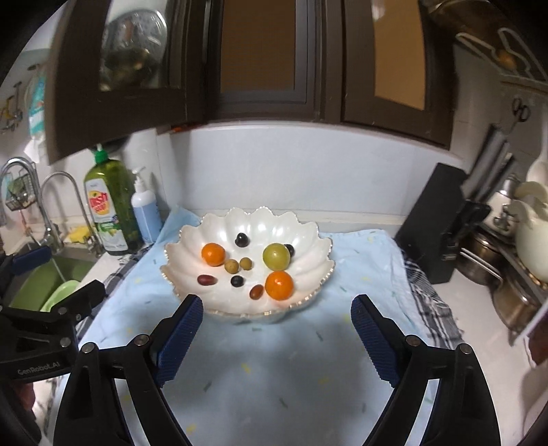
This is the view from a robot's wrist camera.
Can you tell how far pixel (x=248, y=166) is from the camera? 16.5 inches
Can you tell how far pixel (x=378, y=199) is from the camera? 17.9 inches
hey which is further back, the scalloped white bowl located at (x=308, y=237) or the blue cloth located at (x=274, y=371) the scalloped white bowl
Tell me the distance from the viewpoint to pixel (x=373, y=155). 15.6 inches
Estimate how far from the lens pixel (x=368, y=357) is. 9.1 inches
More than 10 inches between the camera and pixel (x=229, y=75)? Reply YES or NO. YES
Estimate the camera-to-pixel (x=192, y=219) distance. 18.0 inches
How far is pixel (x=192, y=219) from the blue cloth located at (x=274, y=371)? 14.4 inches
